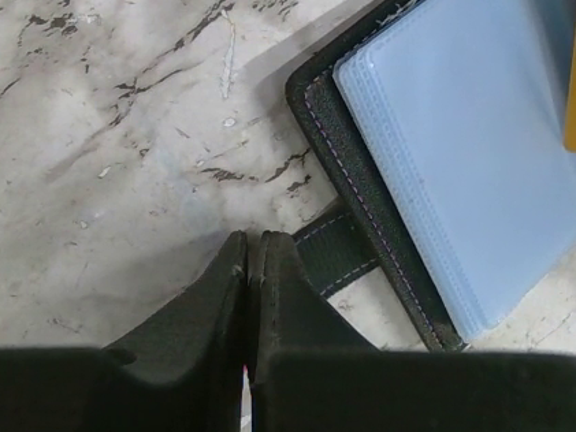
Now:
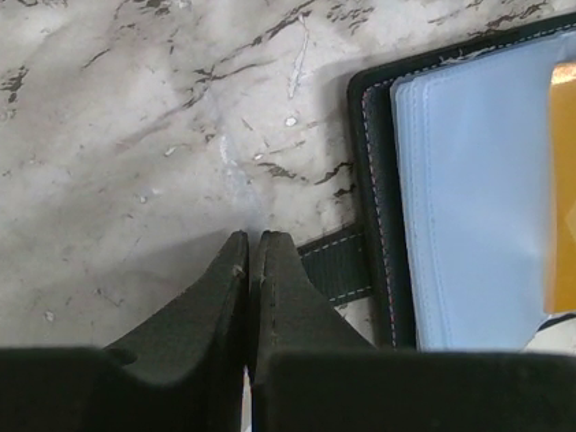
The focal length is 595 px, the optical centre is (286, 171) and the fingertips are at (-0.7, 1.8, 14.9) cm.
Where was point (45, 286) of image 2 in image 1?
out of view
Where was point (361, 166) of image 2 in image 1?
[322, 152]
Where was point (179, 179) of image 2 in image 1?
[119, 199]
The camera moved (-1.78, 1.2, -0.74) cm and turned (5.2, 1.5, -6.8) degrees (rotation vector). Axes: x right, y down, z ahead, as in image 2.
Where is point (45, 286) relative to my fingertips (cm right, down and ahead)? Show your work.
Match in image 1: out of view, so can't triangulate
Estimated depth ≈ 13.5 cm
Right of the camera = (x - centre x) * depth / focal length = (45 - 286) * 13.5 / 595 = -5.5 cm
Down from the camera = (y - centre y) * depth / focal length = (286 - 171) * 13.5 / 595 = 2.6 cm
From the fingertips = (right, down, depth) - fingertips = (-5.5, 2.6, 13.5) - (-0.7, 1.8, 14.9) = (-4.8, 0.8, -1.4) cm
Is that point where the fingertips would close? maybe
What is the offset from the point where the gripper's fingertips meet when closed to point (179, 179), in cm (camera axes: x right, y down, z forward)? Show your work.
Match in image 1: (119, 199)
Lens distortion: small
Without the rotation = (119, 199) rotated by (-5.2, -1.5, 6.8) degrees = (95, 233)
Shift in x = 95 - 179 = -84 px
Pixels from centre = 95 - 286 = -191 px
Depth = (focal length * move right - pixels from centre * move ahead) / shift = (595 * (-1.78) - (-191) * (-0.74)) / (-84) = (-1059.1 - 141.34) / (-84) = -1200.44 / (-84) = 14.3 cm
Right of the camera = (x - centre x) * depth / focal length = (179 - 286) * 14.3 / 595 = -2.6 cm
Down from the camera = (y - centre y) * depth / focal length = (179 - 171) * 14.3 / 595 = 0.2 cm
From the fingertips = (right, down, depth) - fingertips = (-2.6, 0.2, 14.3) - (-0.7, 1.8, 14.9) = (-1.9, -1.6, -0.6) cm
Is that point where the fingertips would close? maybe
